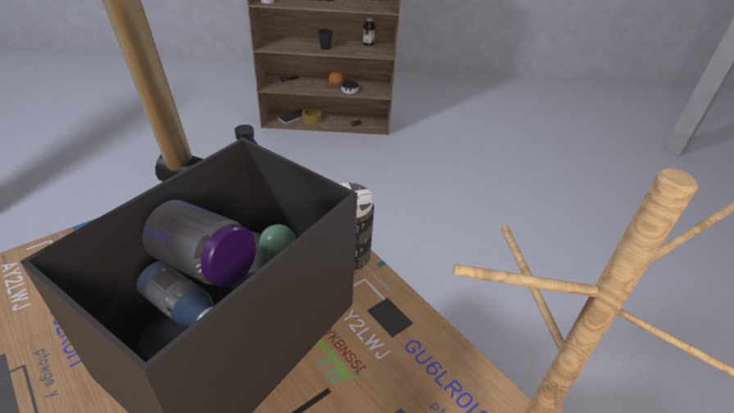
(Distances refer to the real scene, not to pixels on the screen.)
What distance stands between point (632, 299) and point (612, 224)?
0.398 m

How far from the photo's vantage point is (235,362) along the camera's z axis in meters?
0.504

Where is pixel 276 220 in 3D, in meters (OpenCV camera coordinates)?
(-0.137, 0.021, 0.715)

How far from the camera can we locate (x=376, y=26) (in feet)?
7.357

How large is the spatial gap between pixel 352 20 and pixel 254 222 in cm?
172.8

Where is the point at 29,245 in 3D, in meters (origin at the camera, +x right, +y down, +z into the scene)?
(-0.562, 0.065, 0.783)

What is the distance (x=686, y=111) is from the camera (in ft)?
7.437

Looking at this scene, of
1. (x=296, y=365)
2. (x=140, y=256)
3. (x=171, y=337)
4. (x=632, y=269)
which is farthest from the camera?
(x=296, y=365)

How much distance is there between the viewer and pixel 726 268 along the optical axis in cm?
178.4

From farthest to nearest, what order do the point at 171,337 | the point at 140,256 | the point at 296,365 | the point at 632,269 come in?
the point at 296,365 > the point at 140,256 > the point at 171,337 > the point at 632,269

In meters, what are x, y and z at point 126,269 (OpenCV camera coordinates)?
(-0.296, 0.077, 0.580)

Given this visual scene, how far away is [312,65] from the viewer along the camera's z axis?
2373mm

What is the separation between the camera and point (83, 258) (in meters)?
0.524

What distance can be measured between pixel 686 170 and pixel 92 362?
257.0 cm

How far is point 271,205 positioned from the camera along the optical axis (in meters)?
0.701

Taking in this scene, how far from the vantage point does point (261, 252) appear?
2.087 ft

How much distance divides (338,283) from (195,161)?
33.7 cm

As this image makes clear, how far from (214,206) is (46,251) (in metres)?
0.218

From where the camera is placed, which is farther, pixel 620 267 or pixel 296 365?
pixel 296 365

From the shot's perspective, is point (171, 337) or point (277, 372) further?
point (277, 372)

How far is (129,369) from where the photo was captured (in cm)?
42.4

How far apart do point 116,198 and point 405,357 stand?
1.667 meters
